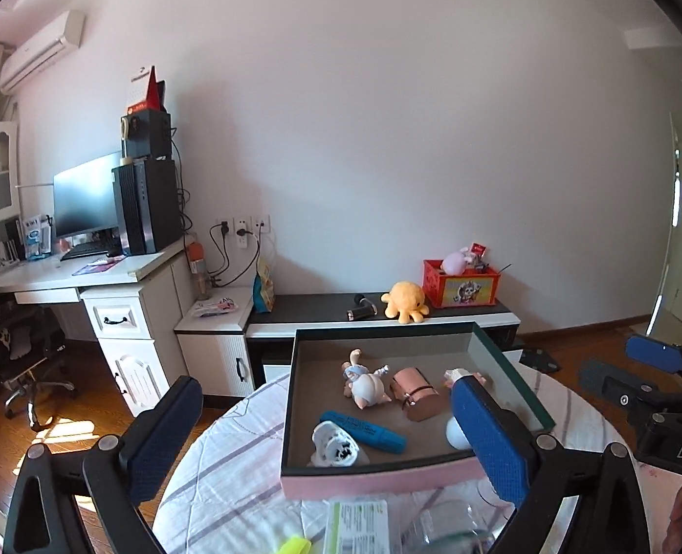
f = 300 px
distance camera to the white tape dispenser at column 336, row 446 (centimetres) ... 25.0
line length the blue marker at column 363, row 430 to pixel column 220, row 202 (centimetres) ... 124.9
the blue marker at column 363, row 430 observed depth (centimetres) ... 29.5
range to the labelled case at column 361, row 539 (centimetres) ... 16.2
